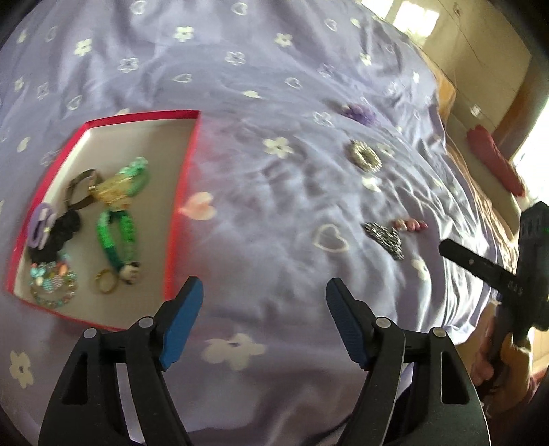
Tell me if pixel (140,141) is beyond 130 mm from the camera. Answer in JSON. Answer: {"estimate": true}
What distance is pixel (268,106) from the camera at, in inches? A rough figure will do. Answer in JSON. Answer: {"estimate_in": 13}
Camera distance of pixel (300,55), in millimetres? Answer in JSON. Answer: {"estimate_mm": 411}
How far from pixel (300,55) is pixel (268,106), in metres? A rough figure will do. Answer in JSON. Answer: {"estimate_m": 0.26}
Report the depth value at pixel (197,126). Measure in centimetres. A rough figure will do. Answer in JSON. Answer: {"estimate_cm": 25}
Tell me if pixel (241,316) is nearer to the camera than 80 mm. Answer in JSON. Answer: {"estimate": false}
